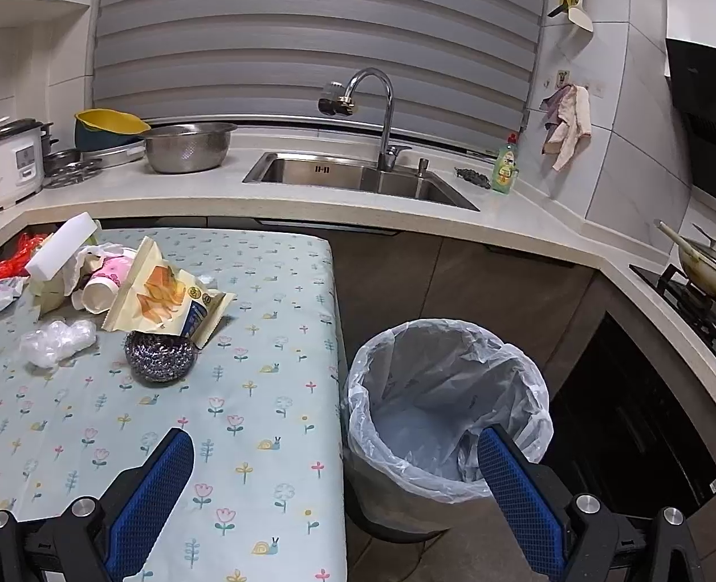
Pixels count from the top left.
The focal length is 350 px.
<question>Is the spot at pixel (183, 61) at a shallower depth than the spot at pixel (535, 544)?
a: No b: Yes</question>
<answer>a</answer>
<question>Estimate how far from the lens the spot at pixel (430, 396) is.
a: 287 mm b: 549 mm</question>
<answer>b</answer>
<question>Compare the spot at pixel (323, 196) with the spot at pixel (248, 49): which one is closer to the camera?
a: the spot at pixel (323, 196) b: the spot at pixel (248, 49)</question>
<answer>a</answer>
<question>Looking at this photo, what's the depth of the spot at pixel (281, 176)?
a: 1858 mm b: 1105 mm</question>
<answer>b</answer>
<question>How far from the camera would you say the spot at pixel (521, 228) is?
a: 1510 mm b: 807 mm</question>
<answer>b</answer>
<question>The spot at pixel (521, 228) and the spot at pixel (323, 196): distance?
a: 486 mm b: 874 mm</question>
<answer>a</answer>
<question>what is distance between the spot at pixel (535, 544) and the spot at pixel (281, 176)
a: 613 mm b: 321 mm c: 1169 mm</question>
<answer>c</answer>
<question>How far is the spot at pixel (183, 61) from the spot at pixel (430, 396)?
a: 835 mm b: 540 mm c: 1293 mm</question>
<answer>c</answer>
